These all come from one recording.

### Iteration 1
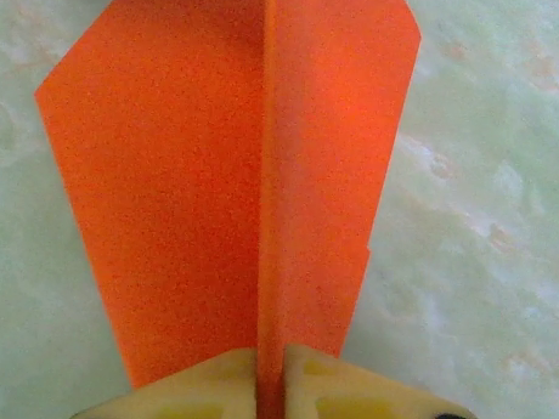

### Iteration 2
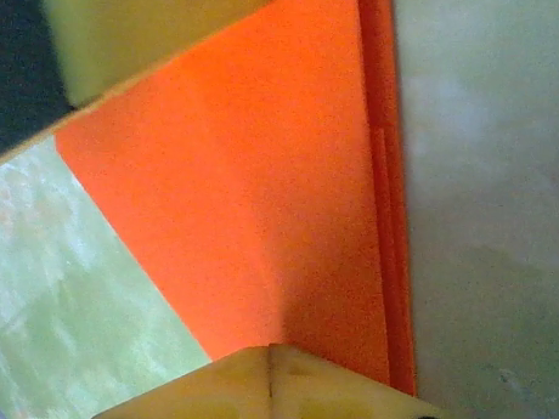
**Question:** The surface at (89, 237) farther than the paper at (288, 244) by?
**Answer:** 5.3 cm.

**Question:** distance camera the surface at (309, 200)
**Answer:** 8.3 cm.

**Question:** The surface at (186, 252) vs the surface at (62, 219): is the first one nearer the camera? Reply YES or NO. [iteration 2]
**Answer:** YES.

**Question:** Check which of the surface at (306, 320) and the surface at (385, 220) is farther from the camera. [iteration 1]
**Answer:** The surface at (385, 220).

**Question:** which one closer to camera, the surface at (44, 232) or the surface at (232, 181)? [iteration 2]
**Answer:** The surface at (232, 181).

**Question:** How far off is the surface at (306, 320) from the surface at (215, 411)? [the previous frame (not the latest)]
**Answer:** 5.0 cm.

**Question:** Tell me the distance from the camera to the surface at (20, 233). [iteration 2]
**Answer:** 18.0 cm.

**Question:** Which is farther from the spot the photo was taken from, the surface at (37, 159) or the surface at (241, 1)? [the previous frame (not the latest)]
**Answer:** The surface at (241, 1).

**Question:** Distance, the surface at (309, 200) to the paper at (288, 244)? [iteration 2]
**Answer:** 1.1 cm.

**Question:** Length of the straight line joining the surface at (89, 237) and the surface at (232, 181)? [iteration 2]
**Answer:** 7.1 cm.

